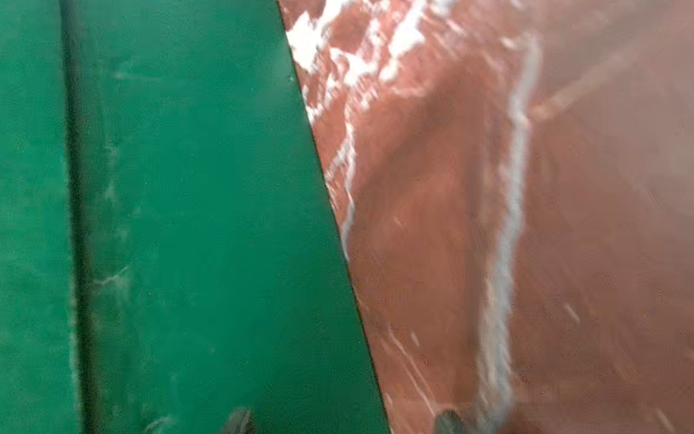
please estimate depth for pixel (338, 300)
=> 12.8cm
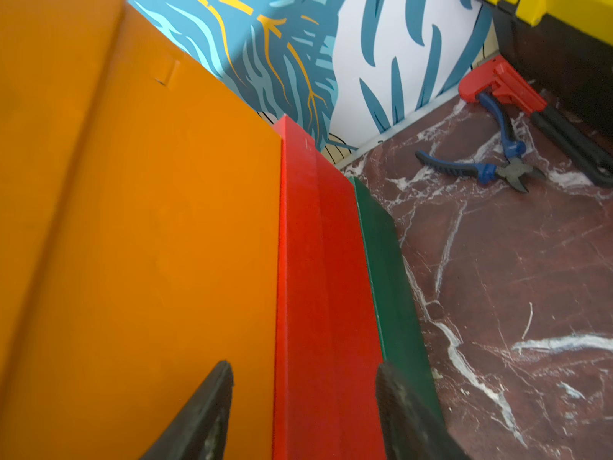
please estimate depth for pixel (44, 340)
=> 8.2cm
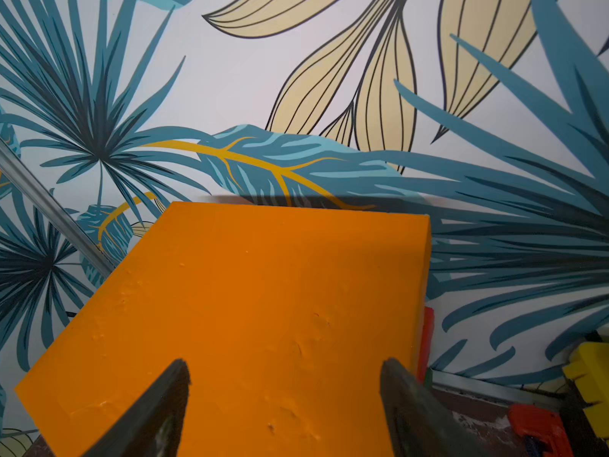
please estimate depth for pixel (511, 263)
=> 33.7cm
